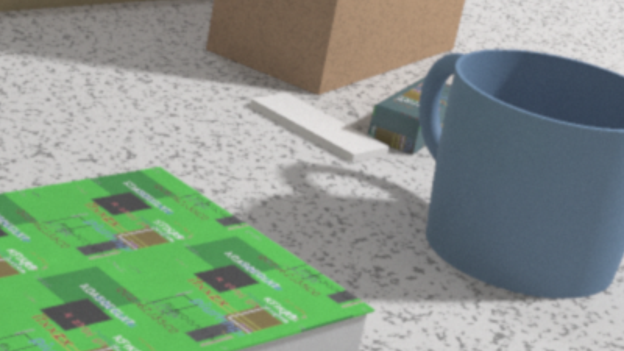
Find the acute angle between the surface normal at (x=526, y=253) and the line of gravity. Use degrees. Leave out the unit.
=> 85
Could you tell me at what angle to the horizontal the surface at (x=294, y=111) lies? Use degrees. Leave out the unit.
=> 1
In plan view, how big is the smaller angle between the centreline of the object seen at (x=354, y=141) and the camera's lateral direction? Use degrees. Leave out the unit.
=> 45
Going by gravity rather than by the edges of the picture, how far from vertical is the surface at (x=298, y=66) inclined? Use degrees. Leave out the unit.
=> 0
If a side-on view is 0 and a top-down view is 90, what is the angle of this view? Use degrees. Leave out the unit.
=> 22
